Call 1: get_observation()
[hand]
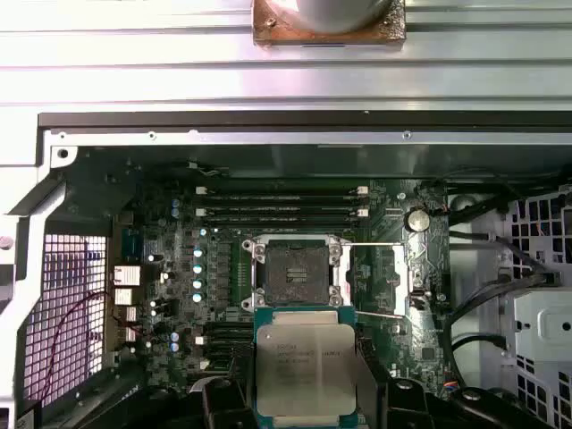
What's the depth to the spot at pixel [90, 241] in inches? 11.0
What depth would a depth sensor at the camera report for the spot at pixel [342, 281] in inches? 12.8
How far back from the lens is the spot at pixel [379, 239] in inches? 13.1
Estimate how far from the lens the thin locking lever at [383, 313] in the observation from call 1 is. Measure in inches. 12.9
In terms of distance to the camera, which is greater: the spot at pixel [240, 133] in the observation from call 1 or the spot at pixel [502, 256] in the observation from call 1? spot at pixel [502, 256] in the observation from call 1
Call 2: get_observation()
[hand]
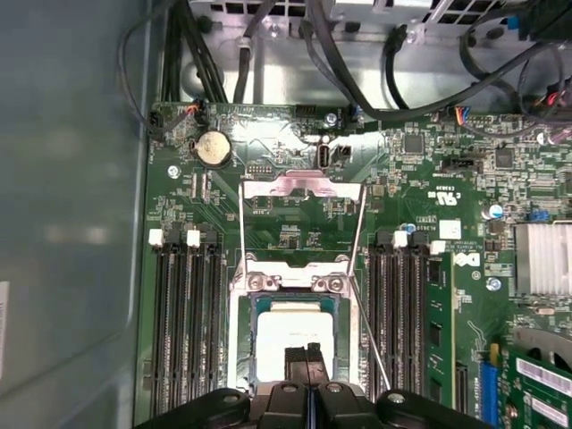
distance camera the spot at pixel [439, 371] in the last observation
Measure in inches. 7.4
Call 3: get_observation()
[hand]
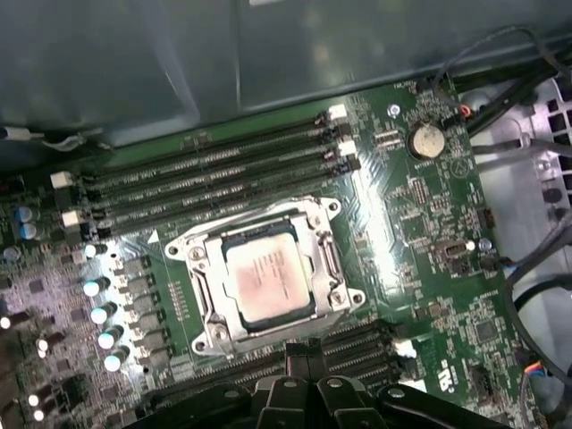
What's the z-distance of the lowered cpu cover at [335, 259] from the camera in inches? 8.0
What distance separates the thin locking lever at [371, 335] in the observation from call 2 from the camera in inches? 8.1
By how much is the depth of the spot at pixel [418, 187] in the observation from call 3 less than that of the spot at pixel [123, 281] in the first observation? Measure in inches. 3.6
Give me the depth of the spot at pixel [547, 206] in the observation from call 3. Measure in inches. 9.4
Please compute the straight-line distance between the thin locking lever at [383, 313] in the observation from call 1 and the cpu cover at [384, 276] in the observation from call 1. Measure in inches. 1.3
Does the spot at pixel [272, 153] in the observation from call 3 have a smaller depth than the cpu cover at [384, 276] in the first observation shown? Yes.
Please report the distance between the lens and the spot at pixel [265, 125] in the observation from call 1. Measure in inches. 7.5
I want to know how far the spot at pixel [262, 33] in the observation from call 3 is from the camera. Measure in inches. 4.8
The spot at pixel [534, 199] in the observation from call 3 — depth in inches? 9.4
